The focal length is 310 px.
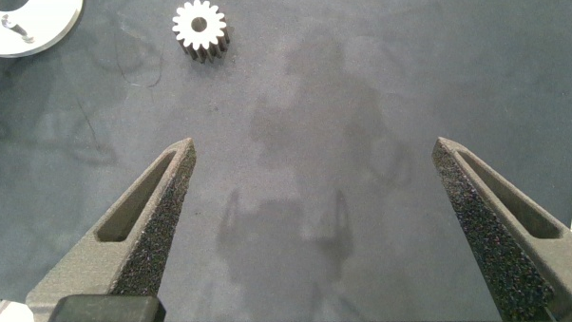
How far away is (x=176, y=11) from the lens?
12.61 inches

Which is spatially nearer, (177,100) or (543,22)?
(177,100)

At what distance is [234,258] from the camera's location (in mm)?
296

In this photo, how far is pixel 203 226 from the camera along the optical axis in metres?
0.298

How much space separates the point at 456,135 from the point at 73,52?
40.2 cm

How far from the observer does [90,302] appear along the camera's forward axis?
6.1 centimetres

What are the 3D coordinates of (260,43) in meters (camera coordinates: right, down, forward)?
(-0.026, -0.123, 0.321)

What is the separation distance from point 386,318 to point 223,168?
0.707ft

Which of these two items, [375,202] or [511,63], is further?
[511,63]

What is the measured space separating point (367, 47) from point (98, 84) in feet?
0.915

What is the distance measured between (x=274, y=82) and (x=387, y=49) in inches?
4.95

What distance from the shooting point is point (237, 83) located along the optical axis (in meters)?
0.315

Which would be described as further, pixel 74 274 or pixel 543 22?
pixel 543 22

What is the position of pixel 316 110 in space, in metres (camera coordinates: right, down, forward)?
(0.032, -0.051, 0.316)

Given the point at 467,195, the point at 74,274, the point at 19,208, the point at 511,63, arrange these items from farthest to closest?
the point at 511,63, the point at 19,208, the point at 467,195, the point at 74,274

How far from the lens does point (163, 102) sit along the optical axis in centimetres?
30.9

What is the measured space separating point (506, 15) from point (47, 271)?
540 millimetres

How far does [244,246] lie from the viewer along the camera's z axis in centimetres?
29.8

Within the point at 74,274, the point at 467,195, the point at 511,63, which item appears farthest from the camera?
the point at 511,63

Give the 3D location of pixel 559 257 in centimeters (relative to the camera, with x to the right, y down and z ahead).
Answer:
(6.3, 2.2, 7.1)

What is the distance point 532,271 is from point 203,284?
275mm

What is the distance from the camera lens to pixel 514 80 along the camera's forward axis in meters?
0.331

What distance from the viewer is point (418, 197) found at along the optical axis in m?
0.311
